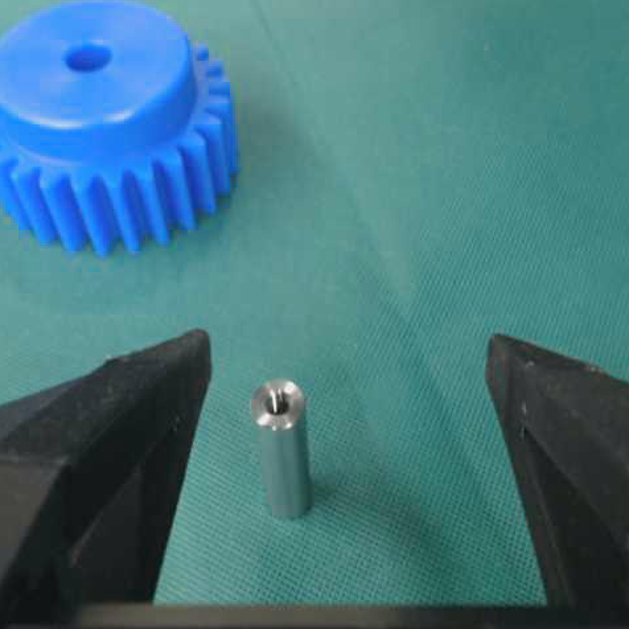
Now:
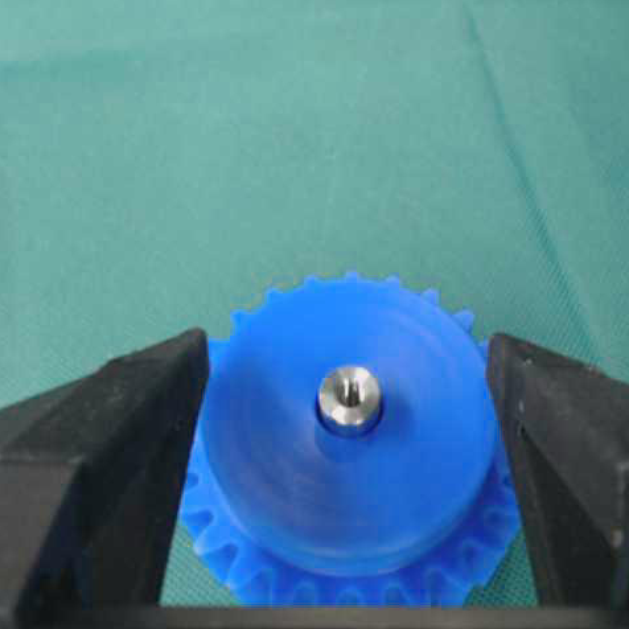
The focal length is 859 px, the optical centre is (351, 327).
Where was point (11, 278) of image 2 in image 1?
out of view
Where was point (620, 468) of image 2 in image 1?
on the gripper
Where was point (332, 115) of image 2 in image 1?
out of view
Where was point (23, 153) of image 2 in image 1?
out of view
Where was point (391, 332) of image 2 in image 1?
[121, 17]
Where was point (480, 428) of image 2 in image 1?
[179, 57]
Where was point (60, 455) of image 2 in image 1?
on the gripper
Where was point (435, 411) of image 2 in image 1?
[149, 51]
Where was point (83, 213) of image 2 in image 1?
out of view
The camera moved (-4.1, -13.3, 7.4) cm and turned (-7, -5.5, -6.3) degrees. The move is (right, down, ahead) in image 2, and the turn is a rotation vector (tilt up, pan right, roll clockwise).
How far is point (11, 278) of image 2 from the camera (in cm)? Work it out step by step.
In image 1: out of view, so can't triangulate
Estimated depth ~ 24.0 cm
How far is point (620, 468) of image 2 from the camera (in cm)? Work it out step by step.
In image 1: it moves with the camera, so can't triangulate
Estimated depth ~ 10.0 cm
